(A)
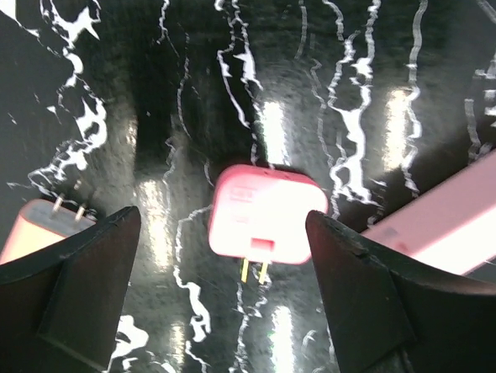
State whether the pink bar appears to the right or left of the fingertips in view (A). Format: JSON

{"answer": "right"}

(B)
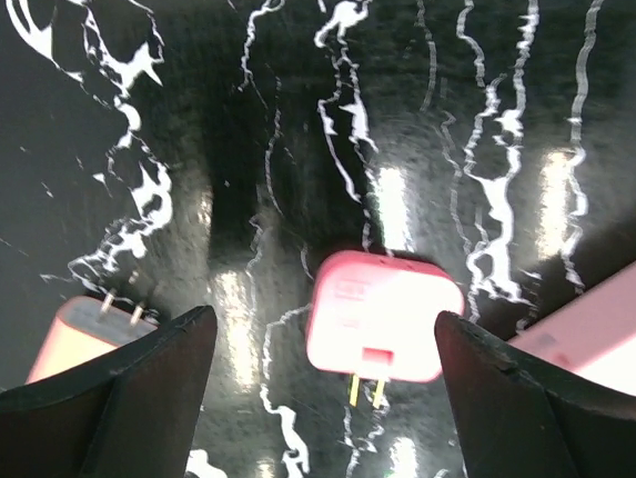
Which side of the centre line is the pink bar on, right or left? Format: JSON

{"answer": "right"}

